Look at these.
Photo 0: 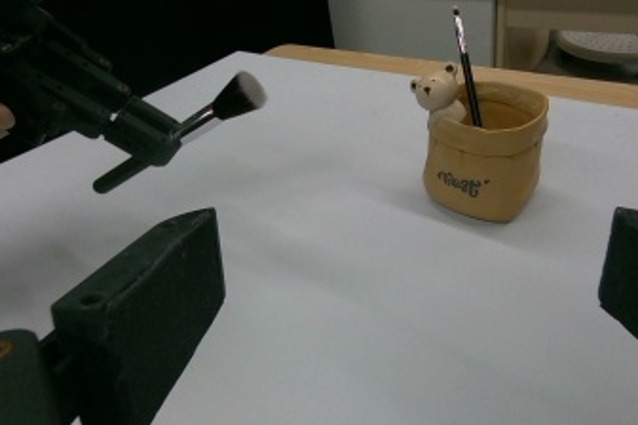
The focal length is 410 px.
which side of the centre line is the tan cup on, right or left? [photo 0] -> right
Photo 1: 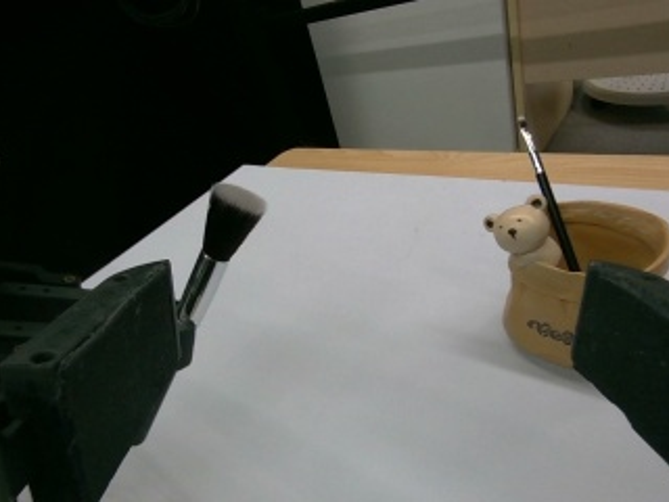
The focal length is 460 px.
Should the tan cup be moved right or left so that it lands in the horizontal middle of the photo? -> left
